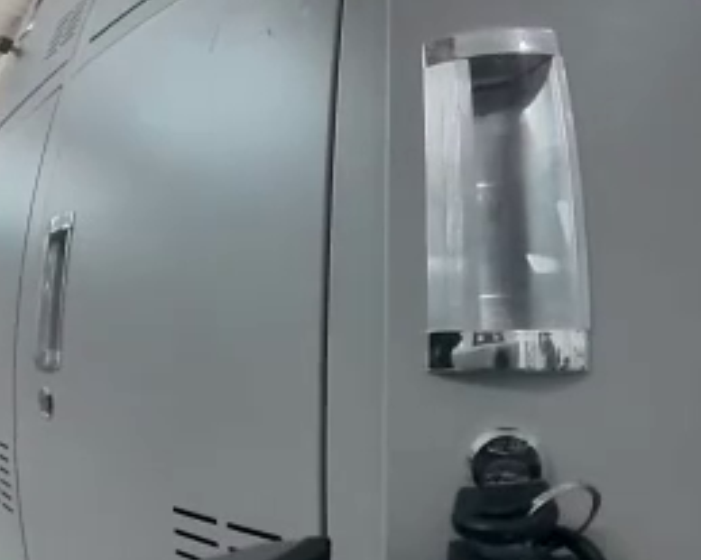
**i need the depth for the key located at [518, 504]**
It's roughly 3.9 inches from the lens.

**Identify the one closer to the camera: the point at [423, 396] or the point at [171, 96].**
The closer one is the point at [423, 396].

**Please verify whether the lens is less than 6.9 inches from the point at [577, 155]. (yes/no)**
Yes.

